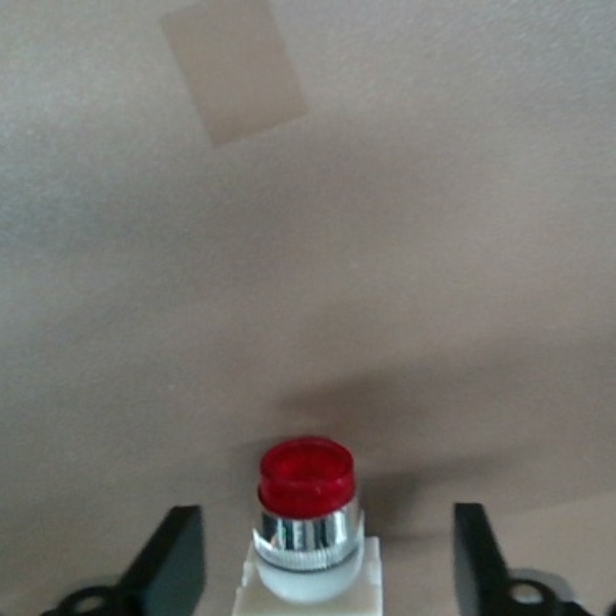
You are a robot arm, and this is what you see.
1. Before I do anything, I need to know how wide the red button is. No need to be exact.
Maybe 2cm.
2. For this image, determine the depth of the red button. No need to be exact.
It's about 15cm away.
